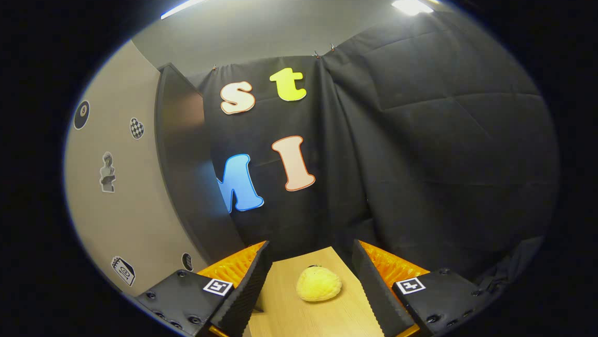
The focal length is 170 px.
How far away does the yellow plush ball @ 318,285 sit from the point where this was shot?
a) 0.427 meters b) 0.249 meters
a) 0.427 meters
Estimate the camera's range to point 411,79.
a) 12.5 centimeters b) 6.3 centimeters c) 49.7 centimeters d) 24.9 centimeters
c) 49.7 centimeters
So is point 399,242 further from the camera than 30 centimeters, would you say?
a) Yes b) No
a) Yes
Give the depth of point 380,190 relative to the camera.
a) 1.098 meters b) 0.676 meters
b) 0.676 meters
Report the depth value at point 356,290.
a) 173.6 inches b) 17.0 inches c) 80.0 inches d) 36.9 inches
b) 17.0 inches
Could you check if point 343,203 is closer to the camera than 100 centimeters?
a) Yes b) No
a) Yes
